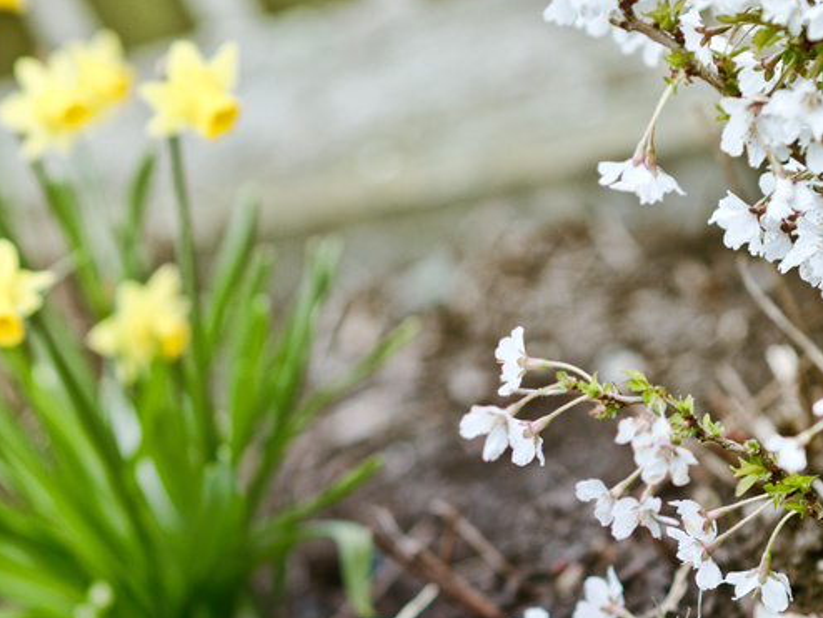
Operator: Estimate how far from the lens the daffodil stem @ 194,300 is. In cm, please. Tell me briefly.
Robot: The camera is separated from the daffodil stem @ 194,300 by 62.2 cm.
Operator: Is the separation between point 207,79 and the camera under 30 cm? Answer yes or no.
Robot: no
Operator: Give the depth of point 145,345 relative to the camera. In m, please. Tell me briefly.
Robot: Relative to the camera, point 145,345 sits at a depth of 0.646 m.
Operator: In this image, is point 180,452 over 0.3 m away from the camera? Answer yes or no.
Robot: yes
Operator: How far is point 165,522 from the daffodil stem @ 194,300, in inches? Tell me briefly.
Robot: Point 165,522 and the daffodil stem @ 194,300 sit about 3.9 in from each other.
